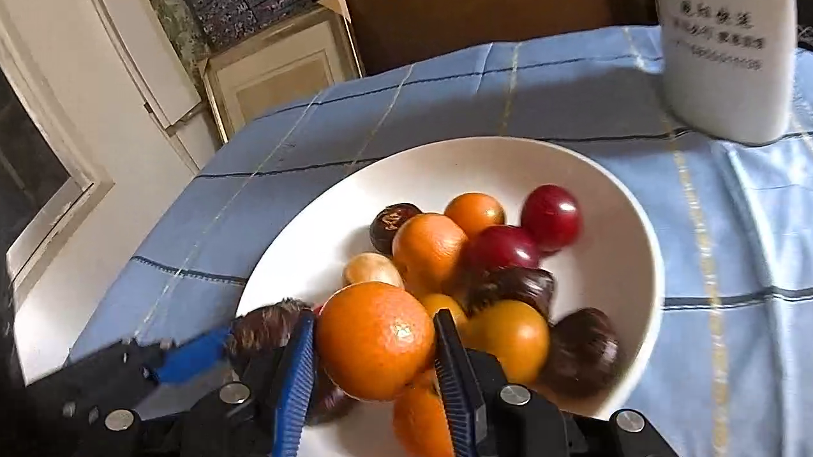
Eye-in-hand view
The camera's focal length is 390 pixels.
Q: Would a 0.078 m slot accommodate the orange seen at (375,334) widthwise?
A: yes
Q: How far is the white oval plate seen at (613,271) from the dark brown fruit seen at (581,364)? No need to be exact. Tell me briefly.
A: Looks like 0.07 m.
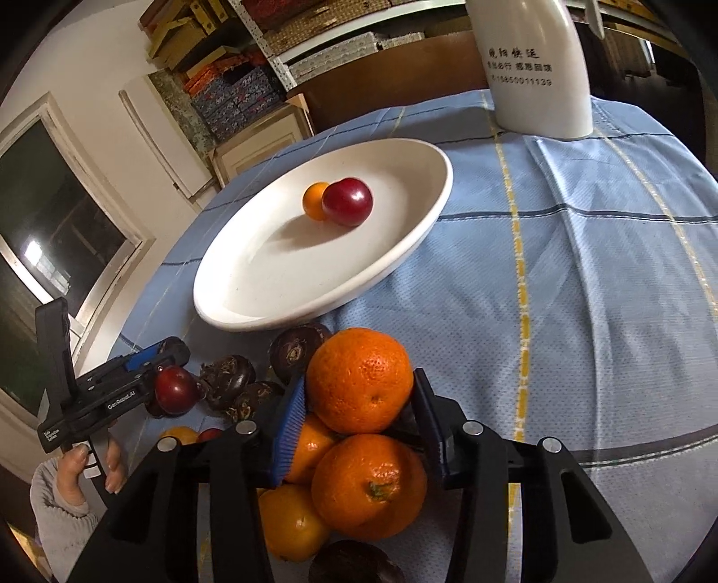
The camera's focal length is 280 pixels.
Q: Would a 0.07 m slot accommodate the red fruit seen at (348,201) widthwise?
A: yes
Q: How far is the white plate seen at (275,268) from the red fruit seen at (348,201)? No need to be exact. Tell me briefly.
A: Looks like 0.09 m.
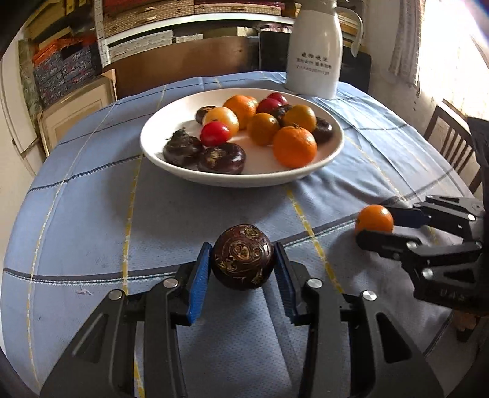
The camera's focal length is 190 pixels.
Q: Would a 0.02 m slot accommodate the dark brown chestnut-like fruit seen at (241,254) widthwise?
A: no
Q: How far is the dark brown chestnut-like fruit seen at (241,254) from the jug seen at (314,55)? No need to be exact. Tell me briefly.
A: Looks like 0.44 m.
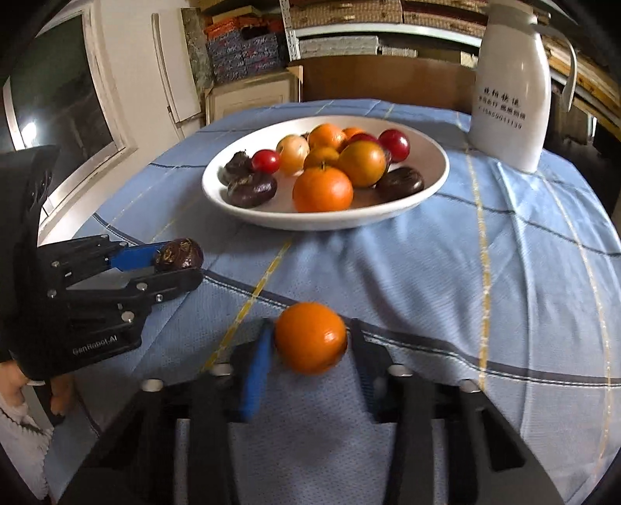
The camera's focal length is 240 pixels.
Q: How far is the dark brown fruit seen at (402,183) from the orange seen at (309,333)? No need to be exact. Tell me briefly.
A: Looks like 0.13 m.
